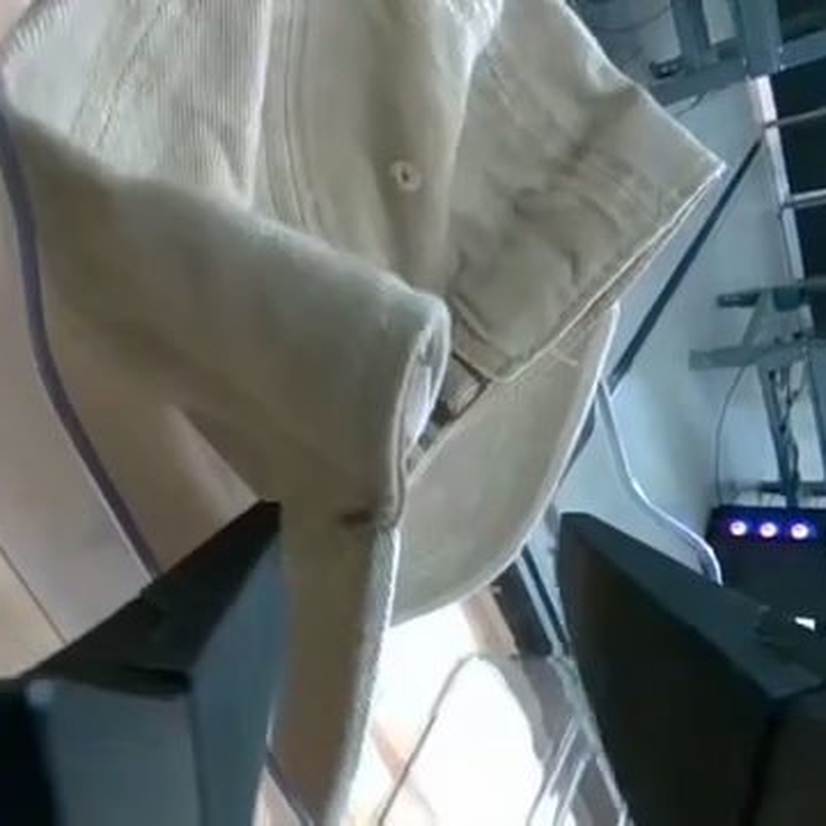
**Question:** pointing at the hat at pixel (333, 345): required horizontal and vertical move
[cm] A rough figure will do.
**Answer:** left: 2; up: 3

